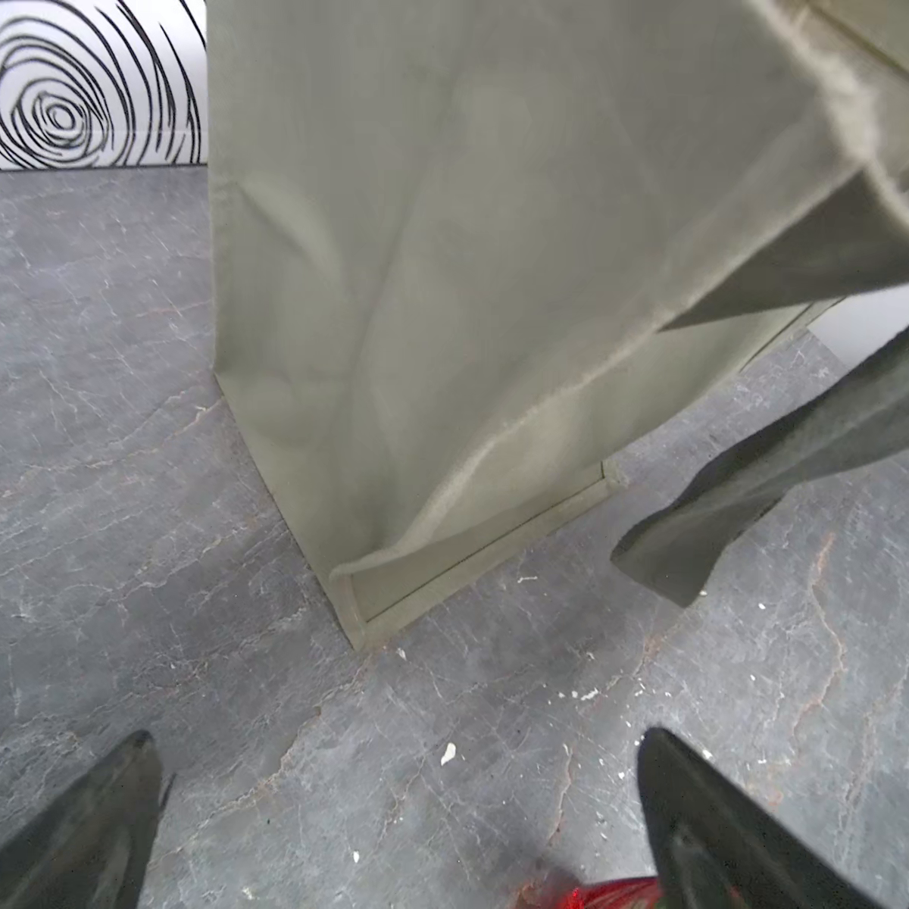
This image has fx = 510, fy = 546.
Operator: Which way and how far, horizontally and vertically, to line the fingers up with the bag at (435, 270) (m)?
Robot: right 0.011 and up 0.067
Operator: how far till the fingertips are even with the bag at (435, 270)
Give it in m. Digits only.
Robot: 0.091
